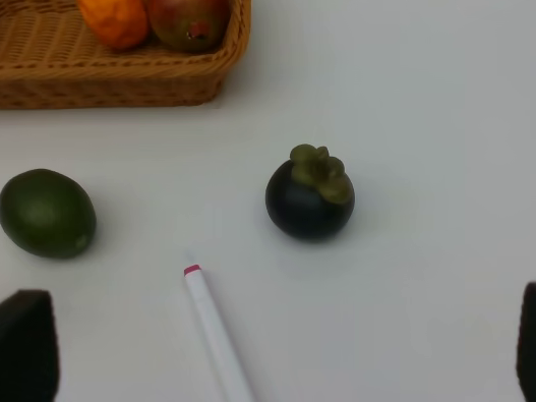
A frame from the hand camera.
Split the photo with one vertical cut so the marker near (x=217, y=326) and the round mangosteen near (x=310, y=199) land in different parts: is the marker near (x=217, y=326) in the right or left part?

left

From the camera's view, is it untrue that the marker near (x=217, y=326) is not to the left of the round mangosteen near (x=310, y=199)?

yes

